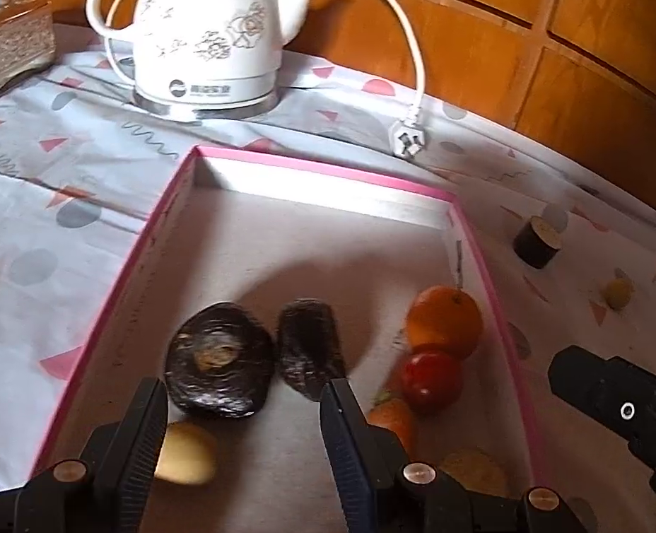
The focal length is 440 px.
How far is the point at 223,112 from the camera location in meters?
0.382

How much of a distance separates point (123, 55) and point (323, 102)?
0.250 metres

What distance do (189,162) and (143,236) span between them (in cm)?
8.7

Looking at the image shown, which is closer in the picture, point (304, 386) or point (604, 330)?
point (304, 386)

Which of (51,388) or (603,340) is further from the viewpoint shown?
(603,340)

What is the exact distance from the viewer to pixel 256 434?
16.7 cm

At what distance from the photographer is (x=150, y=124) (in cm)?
33.3

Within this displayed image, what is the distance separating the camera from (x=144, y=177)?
28.5 centimetres

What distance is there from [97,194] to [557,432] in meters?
0.325

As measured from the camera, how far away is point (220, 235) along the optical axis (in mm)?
254

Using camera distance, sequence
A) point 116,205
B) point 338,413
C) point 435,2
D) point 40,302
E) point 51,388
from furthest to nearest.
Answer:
1. point 435,2
2. point 116,205
3. point 40,302
4. point 51,388
5. point 338,413

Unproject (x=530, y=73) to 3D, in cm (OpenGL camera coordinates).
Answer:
(25.6, 22.9, -45.1)

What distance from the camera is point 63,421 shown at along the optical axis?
12.3 centimetres

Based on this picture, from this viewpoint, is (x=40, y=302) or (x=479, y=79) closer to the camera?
(x=40, y=302)

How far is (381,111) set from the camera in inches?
18.46

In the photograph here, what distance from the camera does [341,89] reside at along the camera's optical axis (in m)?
0.463

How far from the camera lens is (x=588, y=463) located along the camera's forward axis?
196 mm

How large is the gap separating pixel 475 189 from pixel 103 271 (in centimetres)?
30.5

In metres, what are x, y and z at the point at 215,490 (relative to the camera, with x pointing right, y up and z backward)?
(-0.039, -0.085, -0.144)

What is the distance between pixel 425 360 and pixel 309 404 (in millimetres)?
55

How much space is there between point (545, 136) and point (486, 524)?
53.3 cm

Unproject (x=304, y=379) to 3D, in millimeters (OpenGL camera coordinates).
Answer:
(-8, -43, -163)

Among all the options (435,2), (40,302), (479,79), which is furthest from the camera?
(479,79)
